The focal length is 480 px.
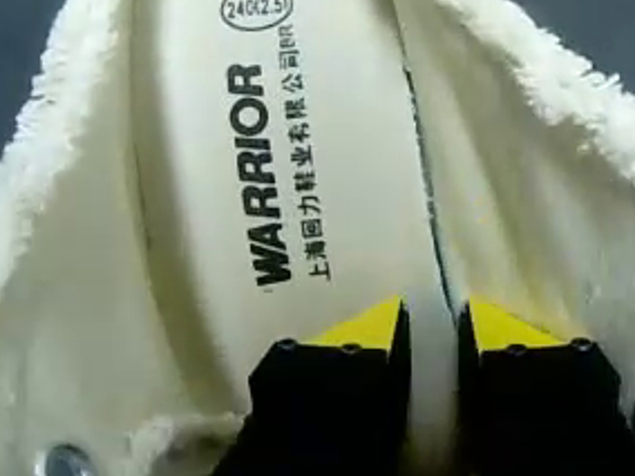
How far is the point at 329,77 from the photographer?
0.099m

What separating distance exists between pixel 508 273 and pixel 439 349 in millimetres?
25

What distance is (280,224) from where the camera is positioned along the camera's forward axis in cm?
10.4

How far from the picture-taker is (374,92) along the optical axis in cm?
9.8

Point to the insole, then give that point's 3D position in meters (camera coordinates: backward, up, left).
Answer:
(264, 144), at (-0.101, 0.020, 0.012)

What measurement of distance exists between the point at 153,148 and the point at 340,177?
4.3 cm

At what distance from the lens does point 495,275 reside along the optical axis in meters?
0.096

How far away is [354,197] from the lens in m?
0.102

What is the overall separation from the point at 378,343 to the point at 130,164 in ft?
0.207

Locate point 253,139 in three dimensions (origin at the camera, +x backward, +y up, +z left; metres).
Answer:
(-0.101, 0.021, 0.014)

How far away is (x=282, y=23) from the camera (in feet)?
0.323

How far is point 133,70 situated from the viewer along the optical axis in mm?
98

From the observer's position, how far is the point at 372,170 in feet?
0.331

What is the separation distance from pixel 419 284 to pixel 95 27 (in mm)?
86

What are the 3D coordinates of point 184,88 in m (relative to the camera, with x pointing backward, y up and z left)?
(-0.099, 0.031, 0.031)
